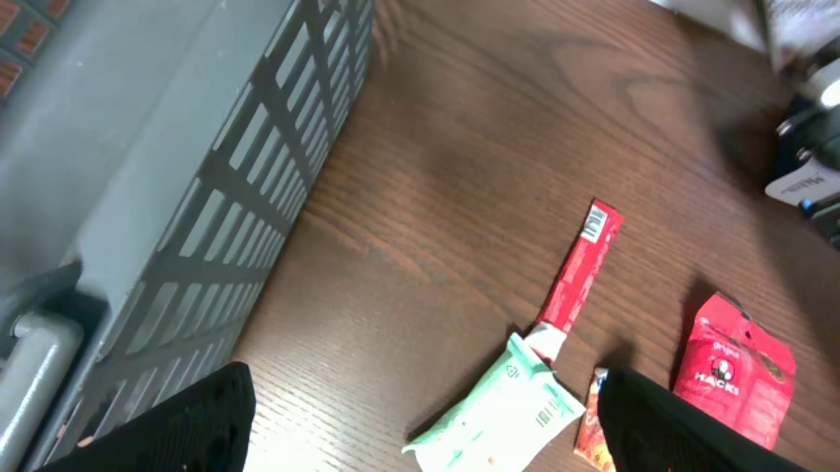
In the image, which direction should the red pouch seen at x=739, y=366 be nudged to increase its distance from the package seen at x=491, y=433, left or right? Right.
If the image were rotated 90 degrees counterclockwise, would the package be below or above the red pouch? Below.
